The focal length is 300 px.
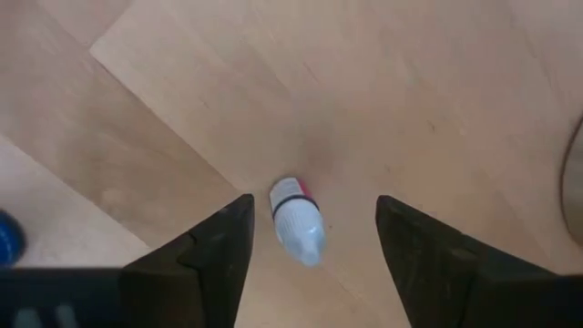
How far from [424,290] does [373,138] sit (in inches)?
2.93

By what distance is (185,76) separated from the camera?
0.12m

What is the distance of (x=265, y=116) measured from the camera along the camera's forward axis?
0.13m

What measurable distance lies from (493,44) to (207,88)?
0.13 metres

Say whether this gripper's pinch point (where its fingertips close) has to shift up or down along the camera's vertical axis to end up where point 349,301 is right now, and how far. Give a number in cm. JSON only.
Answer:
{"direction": "down", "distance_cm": 5.6}

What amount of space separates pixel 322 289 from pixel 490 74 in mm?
133

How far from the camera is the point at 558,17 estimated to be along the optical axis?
5.31 inches

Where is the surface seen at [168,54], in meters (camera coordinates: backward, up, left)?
(-0.115, 0.043, 0.048)

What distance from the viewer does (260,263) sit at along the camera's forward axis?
0.477 feet

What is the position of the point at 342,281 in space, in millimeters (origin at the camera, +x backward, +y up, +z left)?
(-155, -61, -26)

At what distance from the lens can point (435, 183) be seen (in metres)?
0.15

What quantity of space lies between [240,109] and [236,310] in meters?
0.08

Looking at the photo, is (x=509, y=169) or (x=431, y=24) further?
(x=509, y=169)

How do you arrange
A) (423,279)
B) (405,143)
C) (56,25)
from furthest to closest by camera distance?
(405,143) > (56,25) > (423,279)

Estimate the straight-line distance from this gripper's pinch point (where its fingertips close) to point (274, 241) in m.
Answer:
0.04

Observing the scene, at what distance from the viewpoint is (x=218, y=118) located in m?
0.12

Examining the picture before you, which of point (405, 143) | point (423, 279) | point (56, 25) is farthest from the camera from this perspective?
point (405, 143)

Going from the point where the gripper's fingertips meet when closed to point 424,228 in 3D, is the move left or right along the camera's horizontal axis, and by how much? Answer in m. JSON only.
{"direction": "right", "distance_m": 0.024}

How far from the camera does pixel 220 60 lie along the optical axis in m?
0.12

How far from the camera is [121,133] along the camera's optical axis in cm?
12.0

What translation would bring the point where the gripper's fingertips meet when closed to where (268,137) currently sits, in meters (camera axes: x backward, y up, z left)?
(-0.020, 0.030, 0.021)

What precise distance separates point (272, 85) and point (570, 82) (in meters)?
0.15

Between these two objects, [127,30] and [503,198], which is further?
[503,198]

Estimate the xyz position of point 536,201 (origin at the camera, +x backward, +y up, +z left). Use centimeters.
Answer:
(-16.1, -2.1, -13.5)

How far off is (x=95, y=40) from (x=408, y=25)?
0.12 m

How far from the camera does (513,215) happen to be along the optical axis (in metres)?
0.16

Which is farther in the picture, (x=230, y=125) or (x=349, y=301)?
(x=349, y=301)
